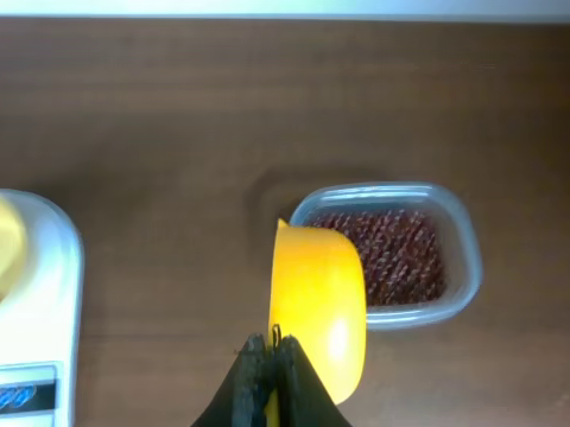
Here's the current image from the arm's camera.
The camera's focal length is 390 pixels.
* **range to the spot at (44, 191):** 39.9 centimetres
* **measured depth of the spot at (182, 201):** 40.8 centimetres
* **closer to camera (the spot at (486, 173) vs the spot at (435, 368)):** The spot at (435, 368)
* **d(the spot at (486, 173), the spot at (258, 263)):** 28.8 centimetres
